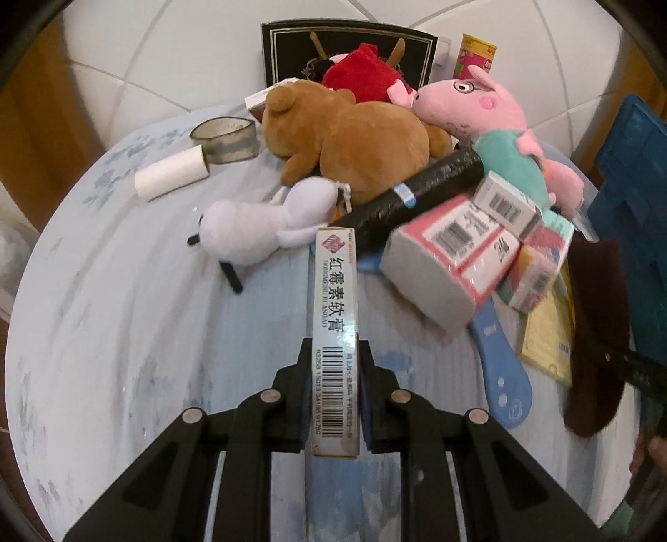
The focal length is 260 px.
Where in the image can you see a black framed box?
(346,46)

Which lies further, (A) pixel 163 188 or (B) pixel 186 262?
(A) pixel 163 188

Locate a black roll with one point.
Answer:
[417,196]

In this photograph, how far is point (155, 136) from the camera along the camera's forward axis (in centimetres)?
36.6

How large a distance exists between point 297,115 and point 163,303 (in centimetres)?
21.4

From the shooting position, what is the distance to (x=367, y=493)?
139mm

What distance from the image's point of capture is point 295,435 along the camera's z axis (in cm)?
6.3

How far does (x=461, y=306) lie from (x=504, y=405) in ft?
0.351

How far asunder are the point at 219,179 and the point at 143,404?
0.881ft

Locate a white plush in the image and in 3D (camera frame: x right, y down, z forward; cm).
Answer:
(259,225), at (-5.8, -4.5, 19.6)

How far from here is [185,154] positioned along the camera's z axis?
0.251m

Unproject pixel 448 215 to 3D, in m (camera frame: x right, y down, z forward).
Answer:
(0.087, -0.049, 0.174)

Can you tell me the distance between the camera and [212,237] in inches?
7.03

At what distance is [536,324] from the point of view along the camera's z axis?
7.68 inches

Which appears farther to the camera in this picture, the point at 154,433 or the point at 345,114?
the point at 345,114

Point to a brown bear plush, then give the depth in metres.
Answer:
(346,134), 0.202 metres

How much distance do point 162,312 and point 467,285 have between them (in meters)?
0.249

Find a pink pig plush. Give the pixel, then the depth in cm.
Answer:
(492, 113), 17.6 cm

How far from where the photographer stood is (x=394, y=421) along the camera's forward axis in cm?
6.7

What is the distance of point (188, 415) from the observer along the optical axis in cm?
6.1

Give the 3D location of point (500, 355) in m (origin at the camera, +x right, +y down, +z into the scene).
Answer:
(0.148, 0.065, 0.183)

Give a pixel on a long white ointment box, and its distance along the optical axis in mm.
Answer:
[336, 309], 100 mm

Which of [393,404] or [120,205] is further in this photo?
[120,205]
